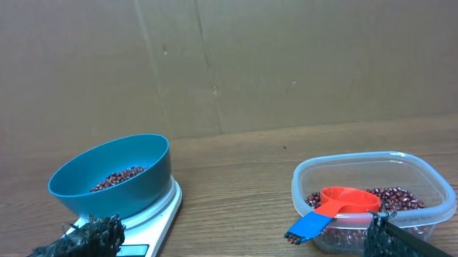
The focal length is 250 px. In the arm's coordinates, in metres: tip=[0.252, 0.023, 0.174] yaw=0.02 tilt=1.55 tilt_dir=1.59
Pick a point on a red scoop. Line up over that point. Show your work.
Red scoop: at (346, 203)
Where the gripper would land: below the picture
Error right in the picture ≈ 0.087 m
Error up in the picture ≈ 0.138 m
Picture right, in the arm's axes = (cos(yaw), sin(yaw)) = (cos(0.02), sin(0.02)) = (1.000, 0.020)
Picture up, in the arm's axes = (-sin(yaw), cos(yaw)) = (-0.020, 1.000)
Move = error right × picture right + error up × picture up = 0.087 × (1.000, 0.020) + 0.138 × (-0.020, 1.000) = (0.084, 0.140) m
Target = tip + move = (0.252, 0.023) + (0.084, 0.140) = (0.336, 0.163) m
Length of the move = √(0.084² + 0.140²) = 0.163 m
Already lined up (within 0.02 m)? 0.163 ≥ 0.02, so no
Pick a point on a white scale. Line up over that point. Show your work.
White scale: at (139, 231)
Where the gripper would land: below the picture
Error right in the picture ≈ -0.172 m
Error up in the picture ≈ 0.178 m
Picture right, in the arm's axes = (cos(yaw), sin(yaw)) = (cos(0.02), sin(0.02)) = (1.000, 0.020)
Picture up, in the arm's axes = (-sin(yaw), cos(yaw)) = (-0.020, 1.000)
Move = error right × picture right + error up × picture up = -0.172 × (1.000, 0.020) + 0.178 × (-0.020, 1.000) = (-0.176, 0.175) m
Target = tip + move = (0.252, 0.023) + (-0.176, 0.175) = (0.076, 0.198) m
Length of the move = √((-0.176)² + 0.175²) = 0.248 m
Already lined up (within 0.02 m)? 0.248 ≥ 0.02, so no
